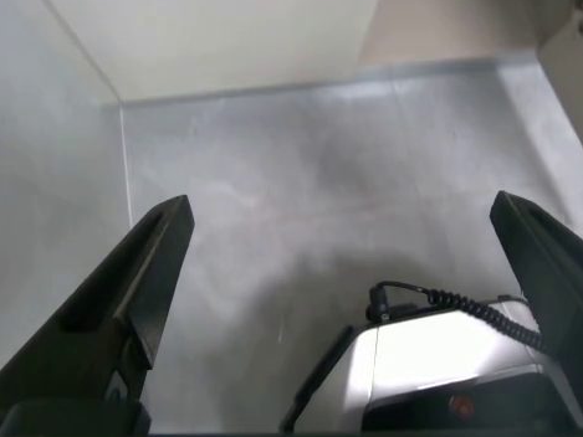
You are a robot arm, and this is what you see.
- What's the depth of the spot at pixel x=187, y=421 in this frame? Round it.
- 67 centimetres, roughly.
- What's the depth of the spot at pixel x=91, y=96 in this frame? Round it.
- 64 centimetres, roughly.
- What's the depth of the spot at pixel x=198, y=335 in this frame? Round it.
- 70 centimetres, roughly.
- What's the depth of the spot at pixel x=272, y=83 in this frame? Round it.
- 69 centimetres, roughly.
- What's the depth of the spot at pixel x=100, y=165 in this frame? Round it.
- 64 centimetres, roughly.
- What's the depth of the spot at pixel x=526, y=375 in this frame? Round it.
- 50 centimetres, roughly.
